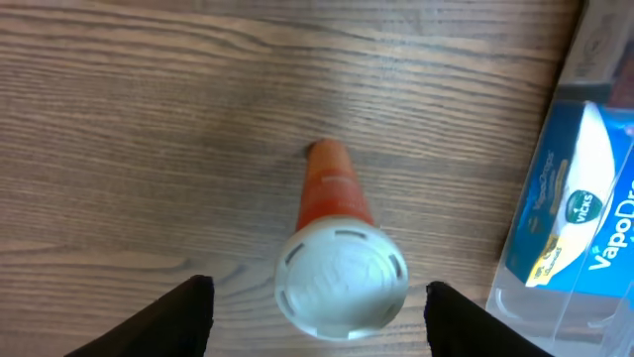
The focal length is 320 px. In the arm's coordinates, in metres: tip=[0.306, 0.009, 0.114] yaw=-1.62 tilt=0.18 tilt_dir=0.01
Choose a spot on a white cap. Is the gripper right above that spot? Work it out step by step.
White cap: at (339, 278)
Spot straight below the gripper: (315, 293)
Gap right in the picture ~ 0.006 m
Gap up in the picture ~ 0.013 m
Picture right, in the arm's axes = (cos(yaw), sin(yaw)) = (cos(-1.62), sin(-1.62)) = (-0.049, -0.999)
Picture up, in the arm's axes = (-sin(yaw), cos(yaw)) = (0.999, -0.049)
Move = gap right * picture right + gap up * picture up = 0.006 * (-0.049, -0.999) + 0.013 * (0.999, -0.049) = (0.013, -0.007) m
Target = tip + move = (0.306, 0.009) + (0.013, -0.007) = (0.319, 0.002) m
Length of the move = sqrt(0.013**2 + (-0.007)**2) = 0.015 m
Lined up (within 0.02 m)? 0.015 < 0.02, so yes
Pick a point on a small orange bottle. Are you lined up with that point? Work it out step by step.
Small orange bottle: at (336, 238)
Spot straight below the gripper: (315, 293)
Gap right in the picture ~ 0.005 m
Gap up in the picture ~ 0.023 m
Picture right, in the arm's axes = (cos(yaw), sin(yaw)) = (cos(-1.62), sin(-1.62)) = (-0.049, -0.999)
Picture up, in the arm's axes = (-sin(yaw), cos(yaw)) = (0.999, -0.049)
Move = gap right * picture right + gap up * picture up = 0.005 * (-0.049, -0.999) + 0.023 * (0.999, -0.049) = (0.023, -0.006) m
Target = tip + move = (0.306, 0.009) + (0.023, -0.006) = (0.329, 0.003) m
Length of the move = sqrt(0.023**2 + (-0.006)**2) = 0.024 m
Lined up (within 0.02 m)? 0.024 >= 0.02, so no
